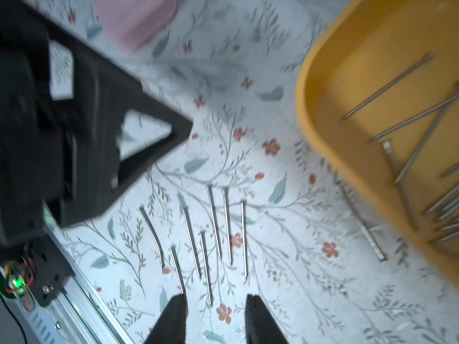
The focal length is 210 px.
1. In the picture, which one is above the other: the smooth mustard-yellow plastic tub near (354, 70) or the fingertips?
the smooth mustard-yellow plastic tub near (354, 70)
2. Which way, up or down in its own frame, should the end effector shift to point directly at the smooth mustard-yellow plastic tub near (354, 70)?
up
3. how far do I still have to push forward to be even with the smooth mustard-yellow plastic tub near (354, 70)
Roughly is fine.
15 cm
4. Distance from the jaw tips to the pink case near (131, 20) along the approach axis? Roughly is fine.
22 cm
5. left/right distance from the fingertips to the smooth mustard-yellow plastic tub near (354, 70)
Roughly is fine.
right 12 cm
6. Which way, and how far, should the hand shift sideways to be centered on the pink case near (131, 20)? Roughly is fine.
left 10 cm
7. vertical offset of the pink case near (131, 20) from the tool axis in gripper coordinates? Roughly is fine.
up 14 cm
